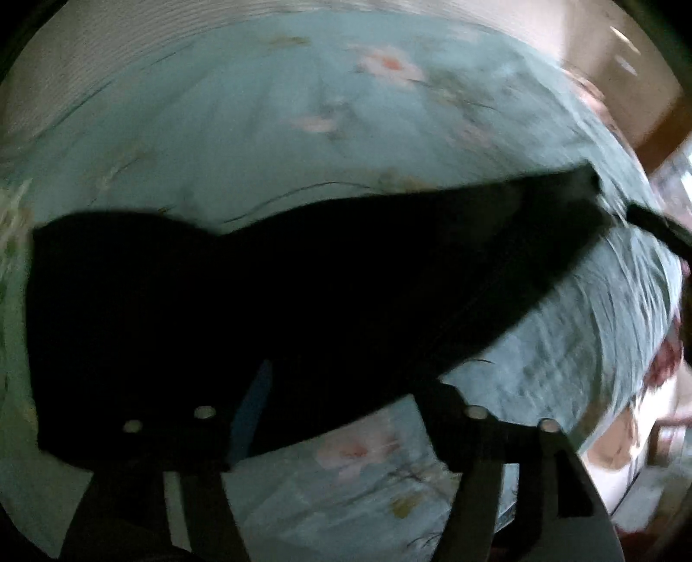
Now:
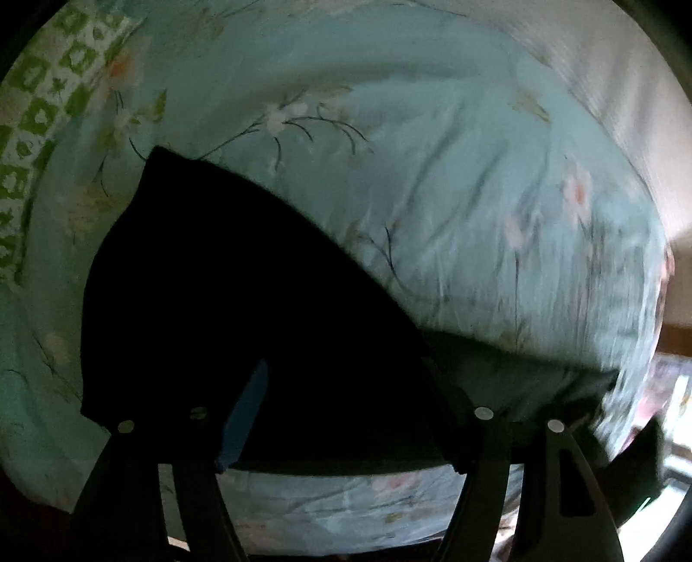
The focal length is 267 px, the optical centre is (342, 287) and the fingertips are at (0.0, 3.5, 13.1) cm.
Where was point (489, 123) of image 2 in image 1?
[246, 79]
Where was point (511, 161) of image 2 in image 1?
[279, 86]
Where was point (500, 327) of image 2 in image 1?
[352, 191]
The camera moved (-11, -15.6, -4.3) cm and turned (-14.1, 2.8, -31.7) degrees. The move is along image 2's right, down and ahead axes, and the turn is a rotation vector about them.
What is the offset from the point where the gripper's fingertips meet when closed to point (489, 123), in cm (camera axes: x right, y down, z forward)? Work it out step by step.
Match in image 1: (246, 79)
Lens distortion: too large to triangulate
Depth by eye ≈ 20.2 cm
Right of the camera ≈ 14.9 cm
Down from the camera ≈ -16.7 cm
Offset = (right, down, depth) − fingertips = (14.9, -16.7, 20.2) − (0.0, 3.5, 13.1) = (14.9, -20.2, 7.1) cm
Is that point where the fingertips would close? no
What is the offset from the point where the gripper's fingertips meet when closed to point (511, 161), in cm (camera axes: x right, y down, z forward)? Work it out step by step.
Match in image 1: (279, 86)
Lens distortion: too large to triangulate
Depth by eye ≈ 21.5 cm
Right of the camera ≈ 17.7 cm
Down from the camera ≈ -13.2 cm
Offset = (right, down, depth) − fingertips = (17.7, -13.2, 21.5) − (0.0, 3.5, 13.1) = (17.7, -16.7, 8.4) cm
Is that point where the fingertips would close? no
